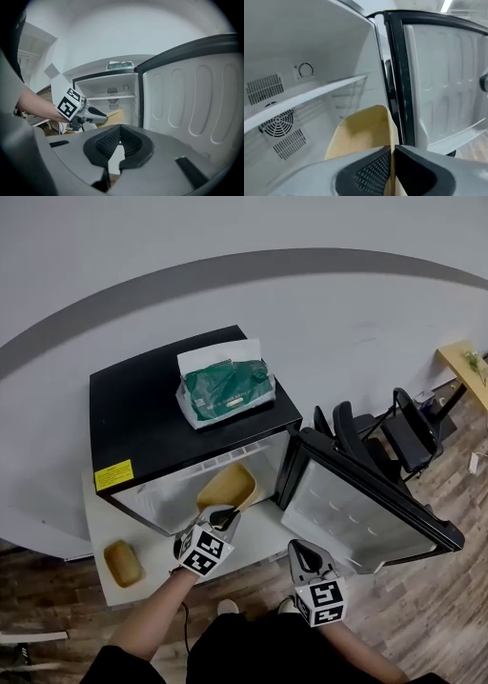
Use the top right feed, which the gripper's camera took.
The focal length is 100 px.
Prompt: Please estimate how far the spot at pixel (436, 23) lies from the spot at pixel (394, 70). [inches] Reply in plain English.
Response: 6.6 inches or so.

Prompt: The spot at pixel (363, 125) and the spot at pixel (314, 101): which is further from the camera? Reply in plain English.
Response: The spot at pixel (314, 101) lies farther out.

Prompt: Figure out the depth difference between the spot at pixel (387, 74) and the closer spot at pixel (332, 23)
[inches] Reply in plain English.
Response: Depth difference is 2.9 inches.

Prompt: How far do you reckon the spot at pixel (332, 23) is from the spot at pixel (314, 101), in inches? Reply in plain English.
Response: Estimated: 9.1 inches.

